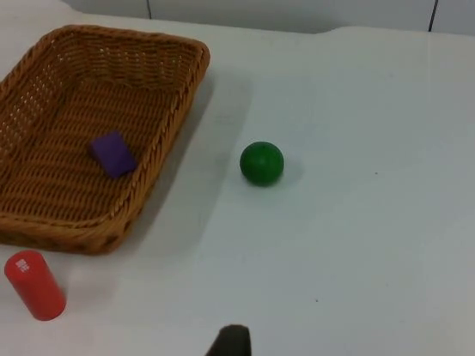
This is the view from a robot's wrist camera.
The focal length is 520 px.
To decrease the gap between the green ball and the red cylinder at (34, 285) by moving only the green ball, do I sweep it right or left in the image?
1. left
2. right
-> 1
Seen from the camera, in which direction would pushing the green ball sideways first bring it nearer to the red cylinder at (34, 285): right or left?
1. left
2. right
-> 1
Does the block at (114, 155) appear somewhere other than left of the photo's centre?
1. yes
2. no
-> 2
